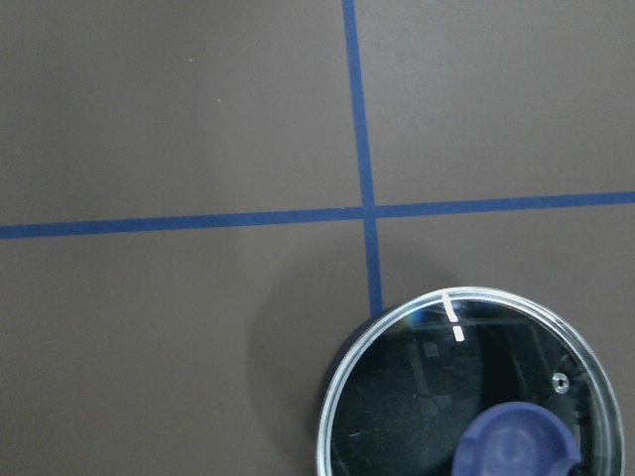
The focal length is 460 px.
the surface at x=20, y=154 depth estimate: 35 cm.
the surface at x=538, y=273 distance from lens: 37 cm.
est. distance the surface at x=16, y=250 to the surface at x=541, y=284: 40 cm.
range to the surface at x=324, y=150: 37 cm.
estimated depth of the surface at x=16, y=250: 34 cm.
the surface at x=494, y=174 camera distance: 38 cm.
